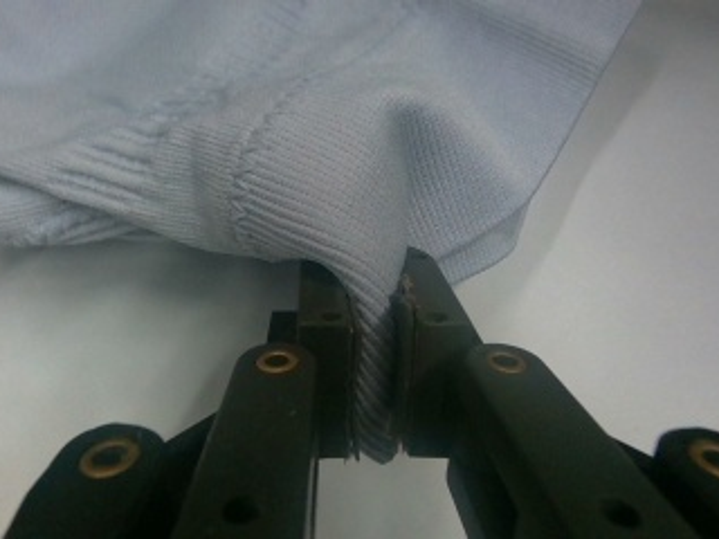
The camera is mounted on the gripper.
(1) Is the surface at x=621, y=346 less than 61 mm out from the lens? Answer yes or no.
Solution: no
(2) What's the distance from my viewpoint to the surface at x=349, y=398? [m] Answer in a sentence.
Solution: Looking through the camera, the surface at x=349, y=398 is about 0.082 m away.
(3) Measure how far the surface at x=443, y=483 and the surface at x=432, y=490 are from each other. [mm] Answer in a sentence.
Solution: The direct distance between the surface at x=443, y=483 and the surface at x=432, y=490 works out to 3 mm.
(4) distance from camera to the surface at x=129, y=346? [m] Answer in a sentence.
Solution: The camera is separated from the surface at x=129, y=346 by 0.136 m.
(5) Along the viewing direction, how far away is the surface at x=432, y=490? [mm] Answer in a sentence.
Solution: In this image, the depth of the surface at x=432, y=490 is roughly 127 mm.
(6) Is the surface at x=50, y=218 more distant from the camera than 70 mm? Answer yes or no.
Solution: yes
